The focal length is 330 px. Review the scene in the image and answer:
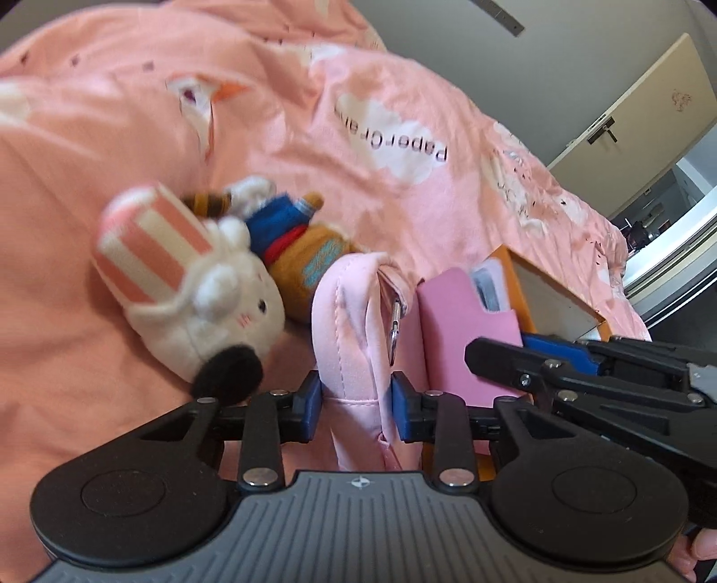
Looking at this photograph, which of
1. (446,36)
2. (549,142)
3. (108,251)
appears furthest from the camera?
(549,142)

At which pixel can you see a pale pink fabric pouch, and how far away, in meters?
(345,314), 0.142 meters

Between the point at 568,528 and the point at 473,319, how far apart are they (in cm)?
13.7

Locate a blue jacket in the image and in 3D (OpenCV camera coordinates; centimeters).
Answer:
[272,222], at (-5.4, -4.8, 20.2)

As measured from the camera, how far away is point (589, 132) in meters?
1.546

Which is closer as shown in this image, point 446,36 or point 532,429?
point 532,429

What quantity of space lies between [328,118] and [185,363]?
1.096ft

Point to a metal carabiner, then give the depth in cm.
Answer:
(394,328), 15.9 cm

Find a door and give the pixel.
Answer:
(649, 112)

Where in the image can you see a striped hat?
[155,248]

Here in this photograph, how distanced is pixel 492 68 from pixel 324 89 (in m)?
1.702

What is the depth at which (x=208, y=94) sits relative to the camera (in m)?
0.242

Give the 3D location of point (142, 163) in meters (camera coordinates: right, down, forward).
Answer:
(-0.125, -0.078, 0.153)

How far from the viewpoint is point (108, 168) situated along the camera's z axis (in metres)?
0.130

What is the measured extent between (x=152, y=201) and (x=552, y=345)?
0.661 ft

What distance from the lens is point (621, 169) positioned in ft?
5.476

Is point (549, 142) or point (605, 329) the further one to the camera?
point (549, 142)

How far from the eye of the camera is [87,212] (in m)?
0.120

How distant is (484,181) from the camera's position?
1.719 feet

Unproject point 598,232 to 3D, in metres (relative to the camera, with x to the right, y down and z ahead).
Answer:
(0.841, -0.232, 0.948)

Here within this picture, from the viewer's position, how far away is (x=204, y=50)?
0.259 metres

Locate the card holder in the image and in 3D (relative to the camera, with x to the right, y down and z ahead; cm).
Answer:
[452, 332], at (5.2, 1.9, 18.3)

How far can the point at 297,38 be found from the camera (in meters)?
0.539
